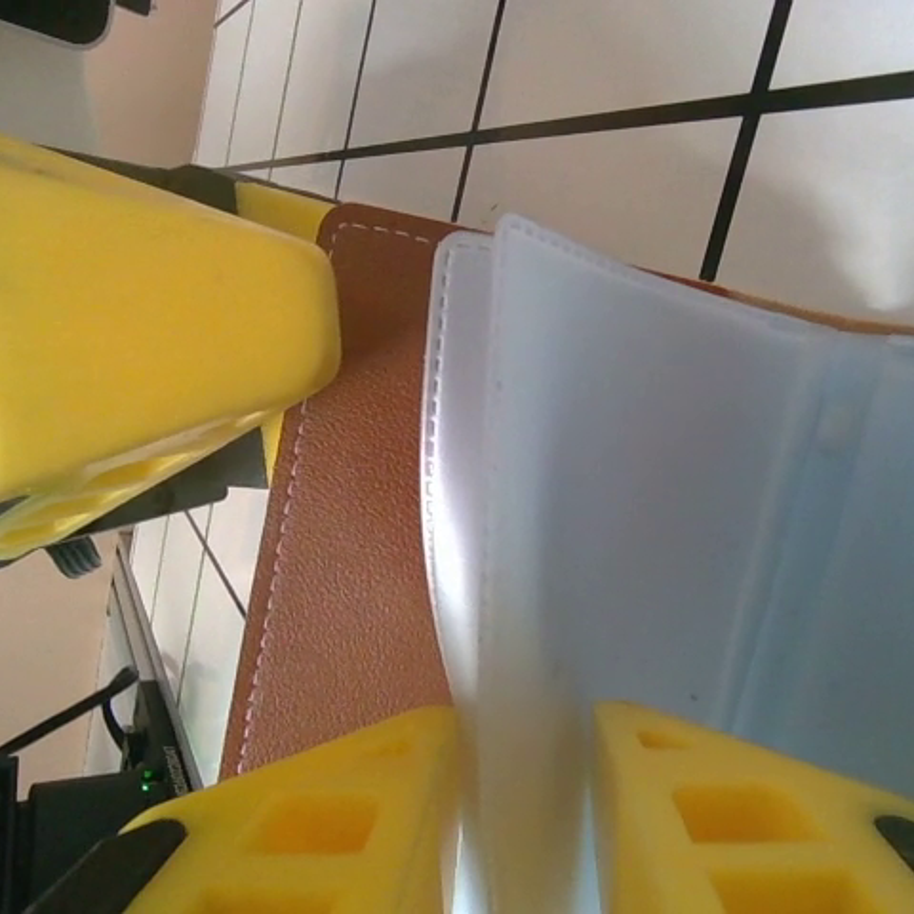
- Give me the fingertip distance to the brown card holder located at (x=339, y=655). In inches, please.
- Approx. 1.1 in.
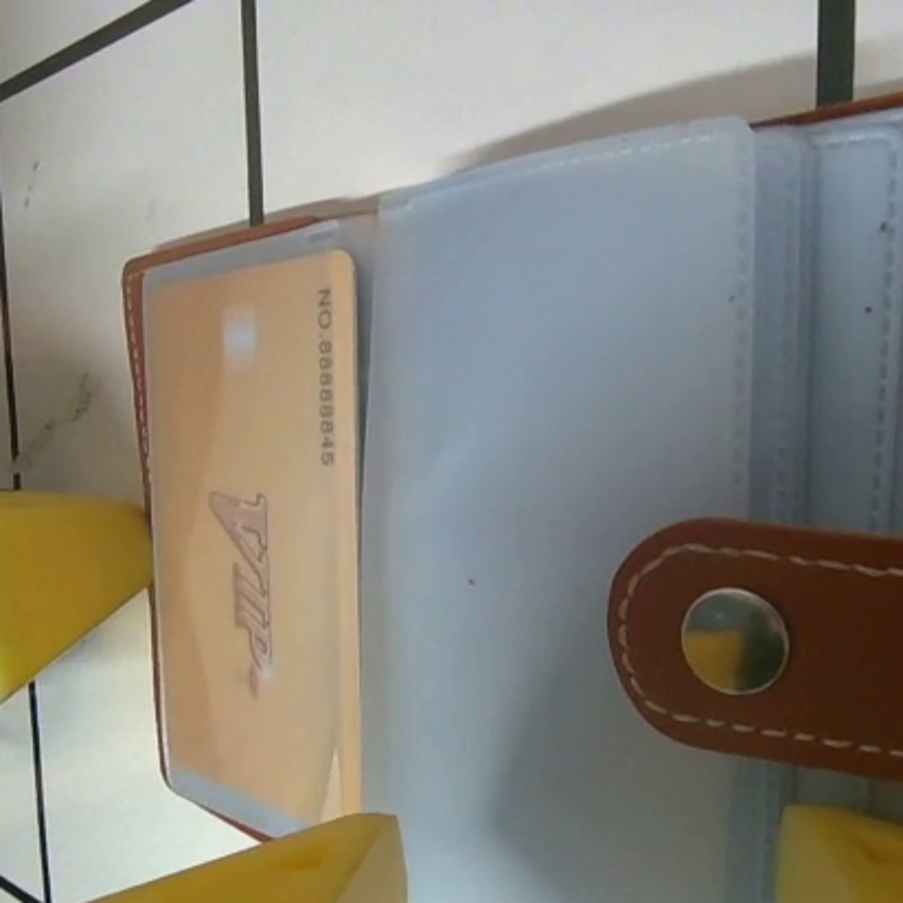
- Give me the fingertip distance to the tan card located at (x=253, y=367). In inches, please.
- Approx. 3.5 in.
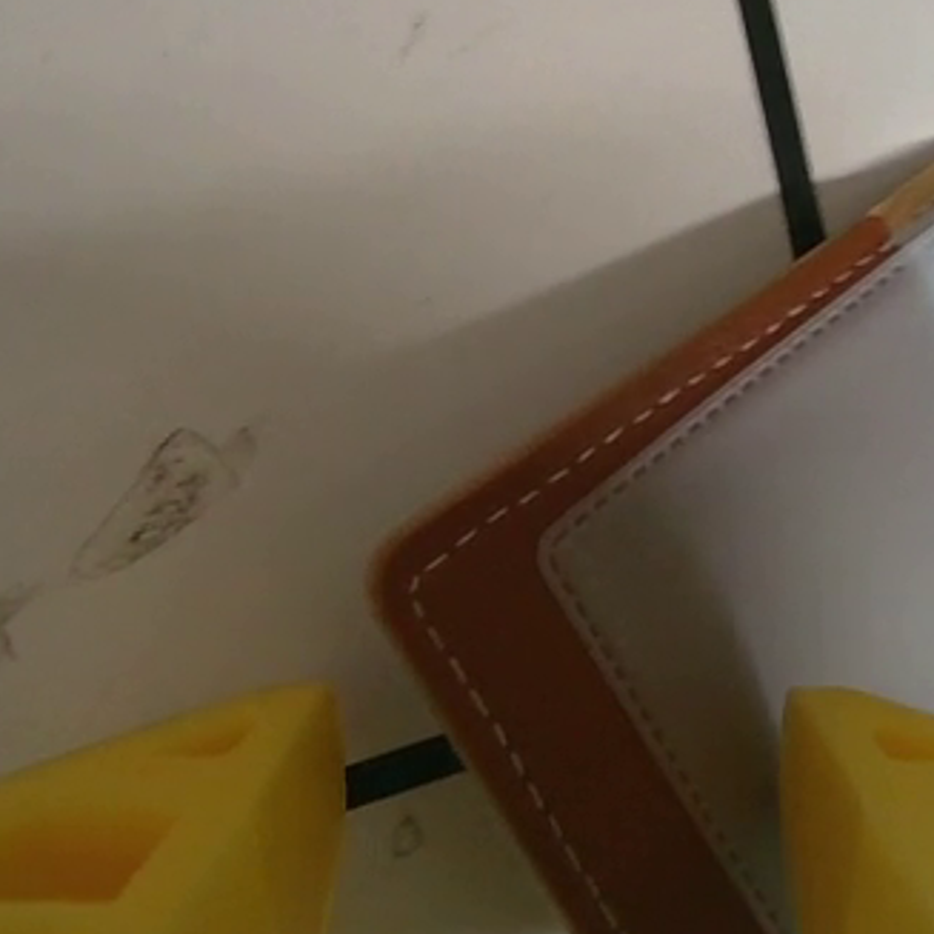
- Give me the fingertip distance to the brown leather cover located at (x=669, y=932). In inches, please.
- Approx. 1.1 in.
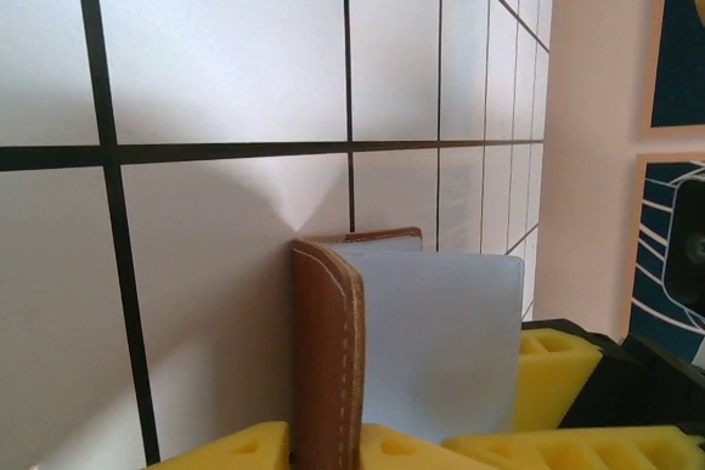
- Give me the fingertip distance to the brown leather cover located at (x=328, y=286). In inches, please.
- Approx. 1.3 in.
